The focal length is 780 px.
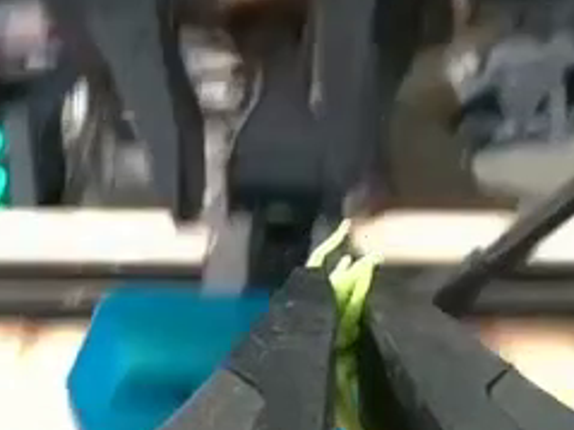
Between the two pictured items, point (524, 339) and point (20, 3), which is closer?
point (20, 3)

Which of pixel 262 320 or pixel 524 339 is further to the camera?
pixel 524 339

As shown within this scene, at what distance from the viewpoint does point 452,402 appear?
6.9 centimetres

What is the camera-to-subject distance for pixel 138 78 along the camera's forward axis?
0.165 m

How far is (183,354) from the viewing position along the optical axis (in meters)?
0.565

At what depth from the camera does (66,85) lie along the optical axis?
22.8 cm

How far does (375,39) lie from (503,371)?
0.333ft

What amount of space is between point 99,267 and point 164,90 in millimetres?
540

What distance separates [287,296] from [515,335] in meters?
0.587

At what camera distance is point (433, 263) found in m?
0.691

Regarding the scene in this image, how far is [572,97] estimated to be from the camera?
6.417ft

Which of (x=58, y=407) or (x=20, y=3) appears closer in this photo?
(x=20, y=3)

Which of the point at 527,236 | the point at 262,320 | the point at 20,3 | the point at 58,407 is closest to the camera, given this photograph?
the point at 262,320

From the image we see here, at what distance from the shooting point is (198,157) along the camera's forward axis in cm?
16.1

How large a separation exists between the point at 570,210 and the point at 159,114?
519 millimetres

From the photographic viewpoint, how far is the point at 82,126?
2.596 metres

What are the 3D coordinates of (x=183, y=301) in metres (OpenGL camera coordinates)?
(-0.073, -0.060, -0.554)

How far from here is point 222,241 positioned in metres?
0.680

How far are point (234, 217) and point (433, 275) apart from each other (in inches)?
6.92

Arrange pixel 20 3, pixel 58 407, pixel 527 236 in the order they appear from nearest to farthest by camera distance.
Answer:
pixel 20 3 → pixel 58 407 → pixel 527 236

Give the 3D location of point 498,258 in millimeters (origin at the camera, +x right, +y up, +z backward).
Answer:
(171, -34, -635)

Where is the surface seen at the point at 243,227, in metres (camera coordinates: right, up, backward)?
(-0.035, -0.009, -0.634)

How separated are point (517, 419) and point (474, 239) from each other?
705 millimetres
